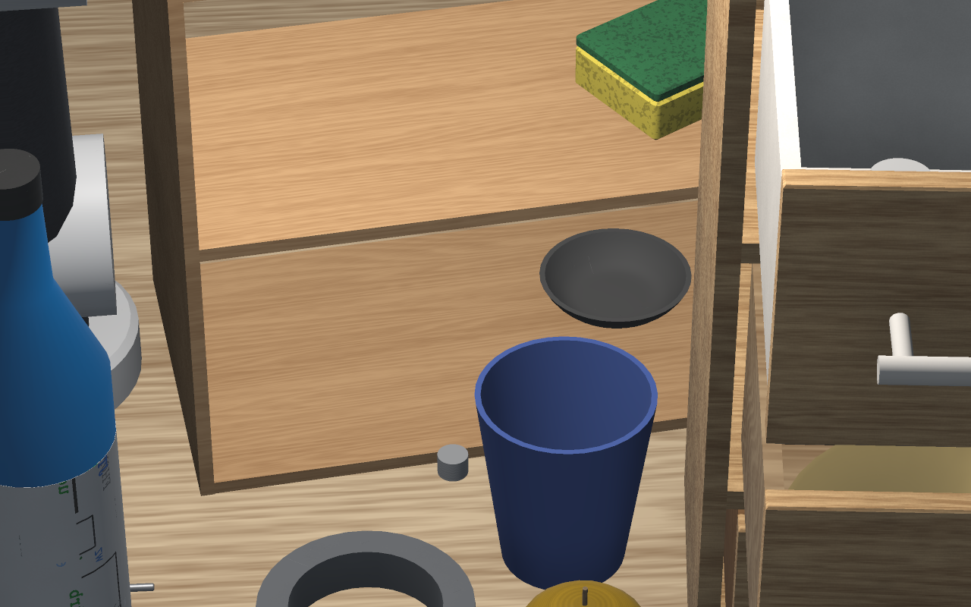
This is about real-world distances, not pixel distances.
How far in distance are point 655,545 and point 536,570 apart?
70 millimetres

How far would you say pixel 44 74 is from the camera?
1629 mm

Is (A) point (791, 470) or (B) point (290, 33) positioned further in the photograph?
(B) point (290, 33)

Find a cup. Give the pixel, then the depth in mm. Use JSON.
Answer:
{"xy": [564, 490], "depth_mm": 1665}

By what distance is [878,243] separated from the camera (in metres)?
1.29

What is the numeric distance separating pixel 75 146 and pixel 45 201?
0.07 metres

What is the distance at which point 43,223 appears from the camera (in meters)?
1.51

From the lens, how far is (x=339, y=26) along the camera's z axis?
1.83 m

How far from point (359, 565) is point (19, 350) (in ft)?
0.86

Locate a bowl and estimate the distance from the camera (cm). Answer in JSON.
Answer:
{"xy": [615, 277], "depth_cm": 190.3}

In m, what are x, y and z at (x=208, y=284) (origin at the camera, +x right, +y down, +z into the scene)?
(-0.153, -0.010, 1.904)

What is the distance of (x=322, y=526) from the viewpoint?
1.76m

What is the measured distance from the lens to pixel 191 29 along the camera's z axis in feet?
6.94

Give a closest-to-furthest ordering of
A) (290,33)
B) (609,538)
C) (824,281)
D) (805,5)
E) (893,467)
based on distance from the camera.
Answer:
1. (824,281)
2. (805,5)
3. (893,467)
4. (609,538)
5. (290,33)

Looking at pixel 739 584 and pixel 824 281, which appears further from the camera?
pixel 739 584

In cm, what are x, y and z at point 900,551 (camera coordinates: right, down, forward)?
(16.5, 9.9, 136.3)

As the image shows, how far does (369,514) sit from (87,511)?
22.5cm

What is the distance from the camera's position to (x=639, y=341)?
1865 mm

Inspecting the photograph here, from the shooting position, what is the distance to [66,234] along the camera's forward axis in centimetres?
175.2
